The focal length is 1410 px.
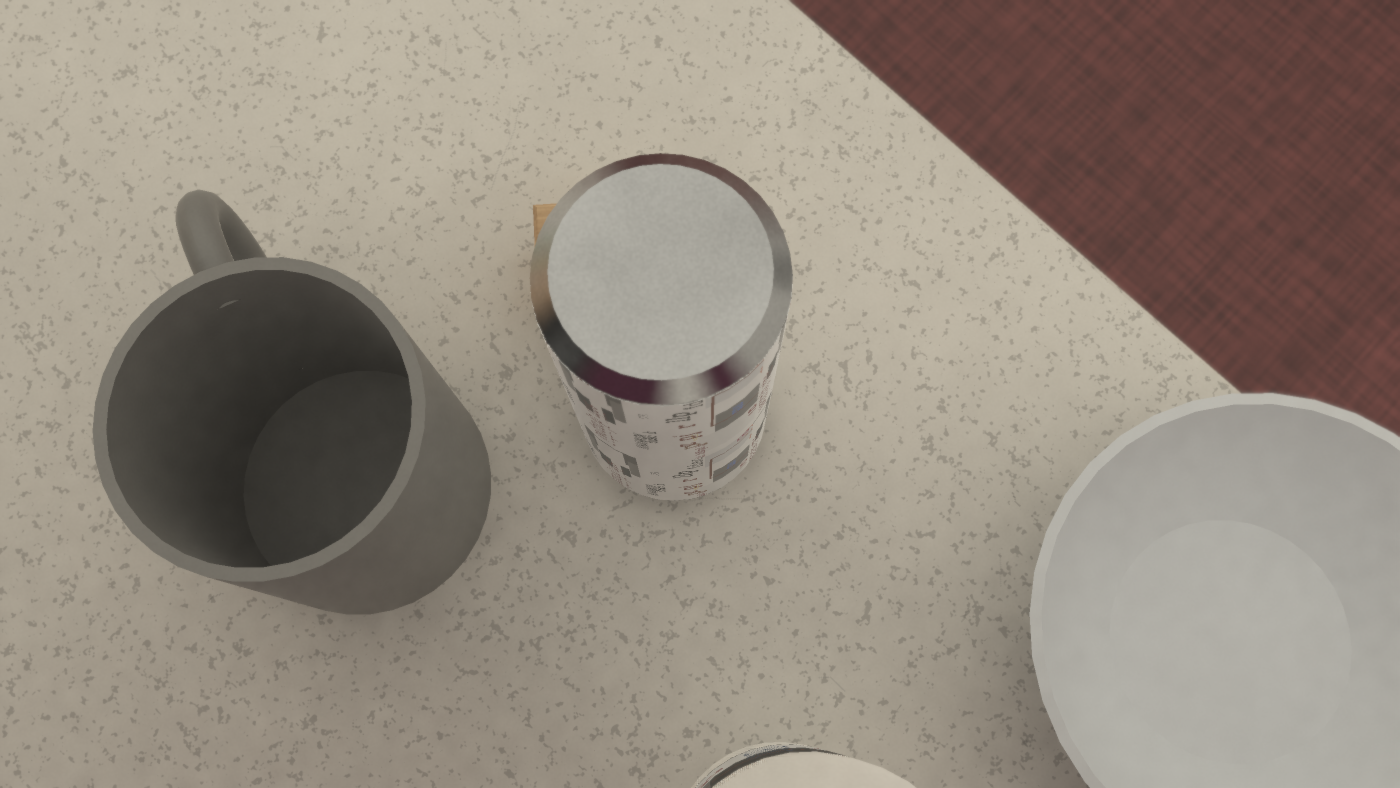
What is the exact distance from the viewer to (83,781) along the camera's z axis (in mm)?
387

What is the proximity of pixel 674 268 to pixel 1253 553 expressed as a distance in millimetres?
211

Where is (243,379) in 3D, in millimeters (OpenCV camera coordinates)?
(-121, -4, 374)

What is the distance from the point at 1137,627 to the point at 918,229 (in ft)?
0.430

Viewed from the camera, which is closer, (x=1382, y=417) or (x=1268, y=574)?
(x=1268, y=574)

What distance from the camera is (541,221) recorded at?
39.3 cm

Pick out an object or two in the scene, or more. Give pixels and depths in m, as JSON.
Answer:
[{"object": "mug", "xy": [286, 431], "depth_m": 0.405}, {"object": "can", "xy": [665, 318], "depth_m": 0.277}]

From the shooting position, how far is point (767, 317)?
0.913 ft

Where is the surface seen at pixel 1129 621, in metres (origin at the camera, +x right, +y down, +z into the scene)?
(0.120, 0.063, 0.392)

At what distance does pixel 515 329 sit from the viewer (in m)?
0.416

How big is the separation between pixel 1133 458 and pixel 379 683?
0.216 m

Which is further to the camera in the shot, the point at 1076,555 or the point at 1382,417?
the point at 1382,417

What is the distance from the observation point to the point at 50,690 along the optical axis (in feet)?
1.289

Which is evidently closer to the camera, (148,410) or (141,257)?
(148,410)

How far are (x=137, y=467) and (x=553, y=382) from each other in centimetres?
12.6

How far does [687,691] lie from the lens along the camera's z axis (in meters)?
0.392

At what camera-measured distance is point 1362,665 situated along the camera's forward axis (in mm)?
388

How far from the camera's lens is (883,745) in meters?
0.389
